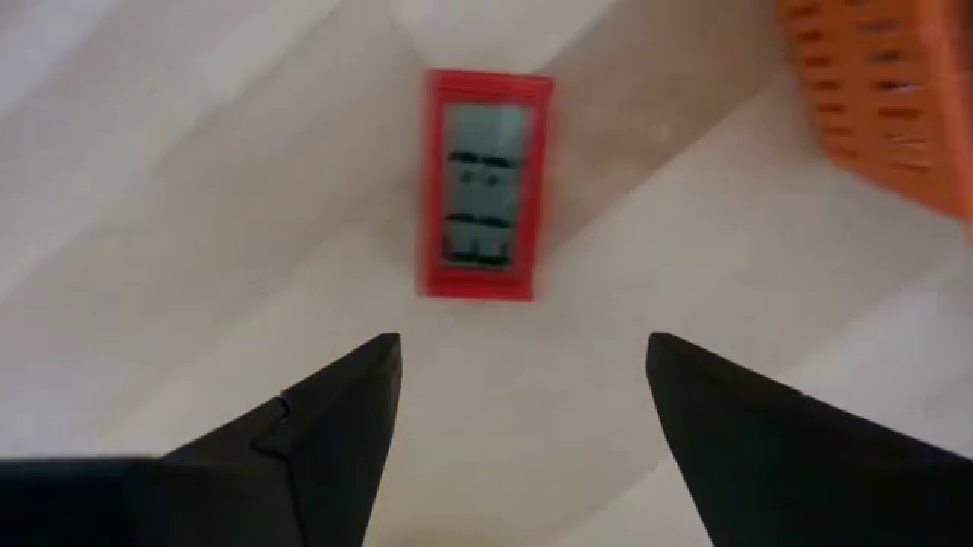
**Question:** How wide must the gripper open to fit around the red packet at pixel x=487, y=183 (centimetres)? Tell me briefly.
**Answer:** The red packet at pixel x=487, y=183: about 3.4 centimeters.

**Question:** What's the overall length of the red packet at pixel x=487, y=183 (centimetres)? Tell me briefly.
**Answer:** close to 6.3 centimeters

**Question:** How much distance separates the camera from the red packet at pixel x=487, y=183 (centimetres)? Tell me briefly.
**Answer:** Maybe 14.0 centimeters.

